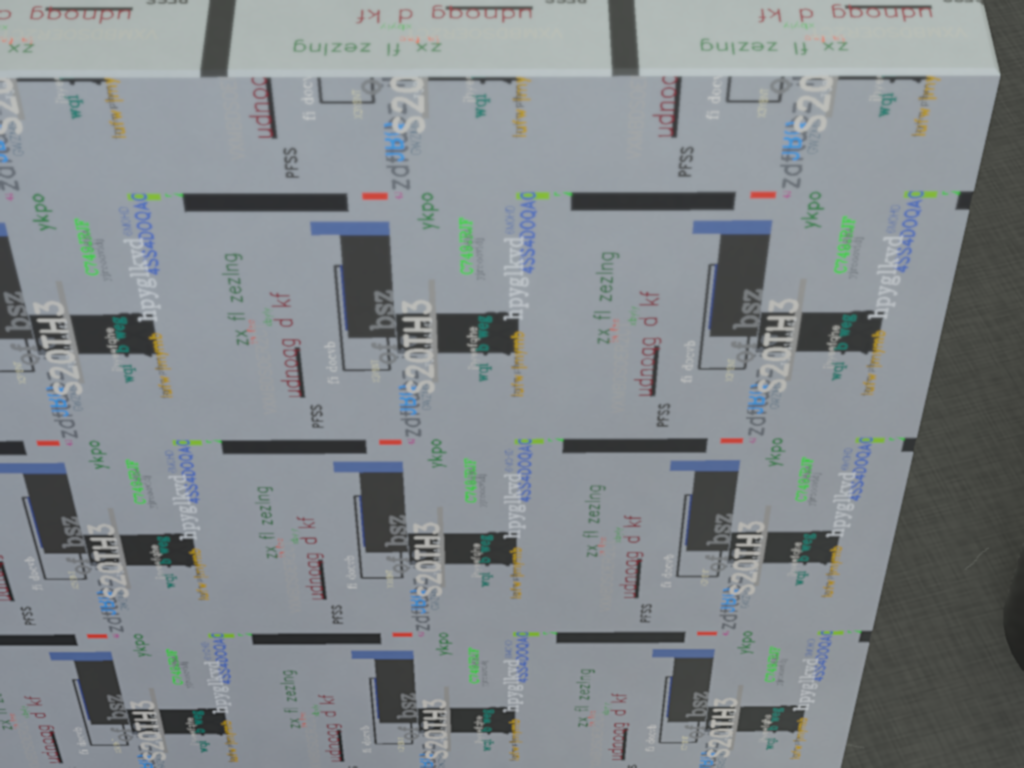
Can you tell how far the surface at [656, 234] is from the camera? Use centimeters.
35 centimetres
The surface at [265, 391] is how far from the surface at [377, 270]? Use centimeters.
4 centimetres
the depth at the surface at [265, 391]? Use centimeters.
38 centimetres
